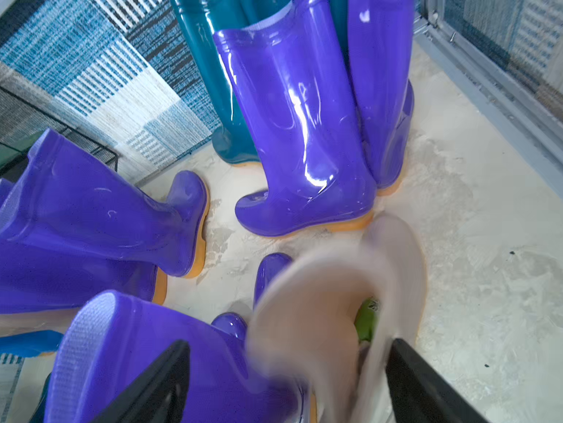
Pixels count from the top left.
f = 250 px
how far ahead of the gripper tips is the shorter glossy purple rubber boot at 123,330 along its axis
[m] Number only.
0.030
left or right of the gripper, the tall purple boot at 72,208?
left
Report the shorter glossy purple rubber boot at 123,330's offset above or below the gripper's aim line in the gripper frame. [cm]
2.3 down
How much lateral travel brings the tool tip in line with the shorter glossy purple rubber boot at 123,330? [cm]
9.0 to the left
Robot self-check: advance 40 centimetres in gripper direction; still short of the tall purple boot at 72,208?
nope
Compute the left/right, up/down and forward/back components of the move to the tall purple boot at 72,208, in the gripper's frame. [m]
0.273 to the left, then 0.042 down, then 0.215 forward
